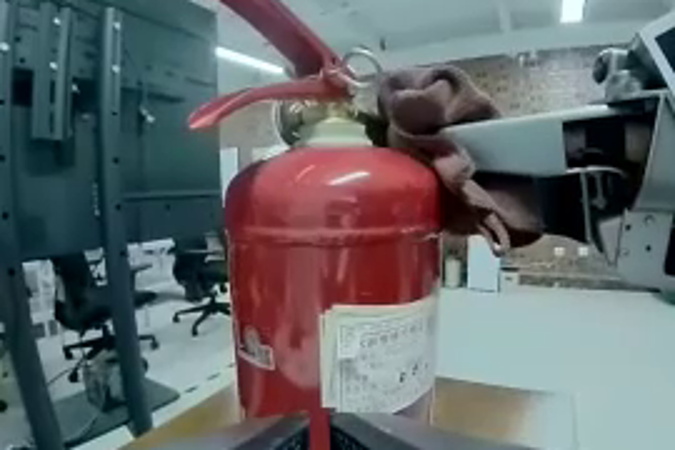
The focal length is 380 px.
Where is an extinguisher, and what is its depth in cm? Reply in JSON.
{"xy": [331, 316], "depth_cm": 16.8}
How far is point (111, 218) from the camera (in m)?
0.67
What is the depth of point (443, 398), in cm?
60.9
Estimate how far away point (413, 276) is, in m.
0.18
